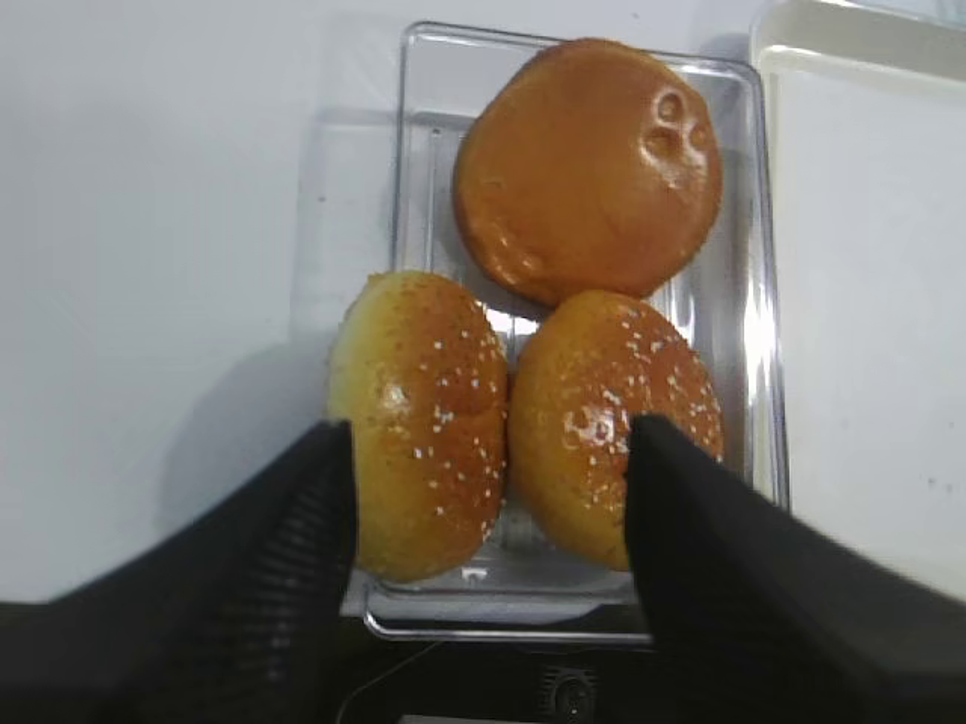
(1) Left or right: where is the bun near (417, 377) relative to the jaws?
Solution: left
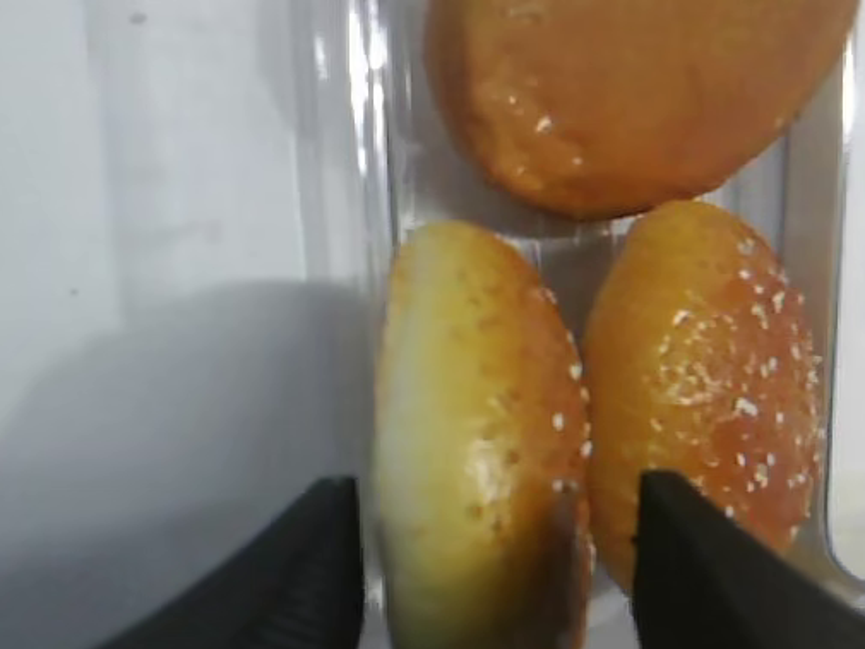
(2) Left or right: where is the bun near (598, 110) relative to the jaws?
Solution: right
